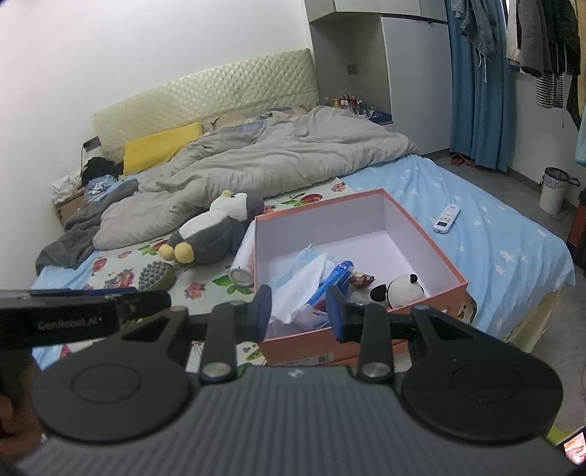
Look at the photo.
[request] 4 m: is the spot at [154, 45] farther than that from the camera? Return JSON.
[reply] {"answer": false}
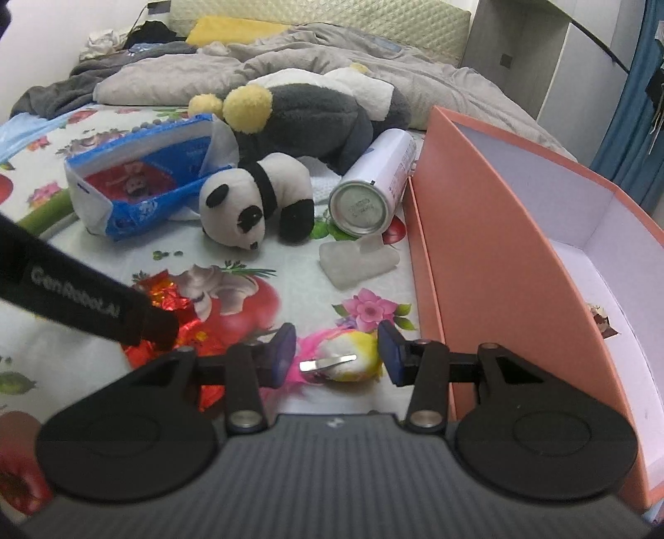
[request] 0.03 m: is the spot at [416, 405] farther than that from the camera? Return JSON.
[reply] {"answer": true}
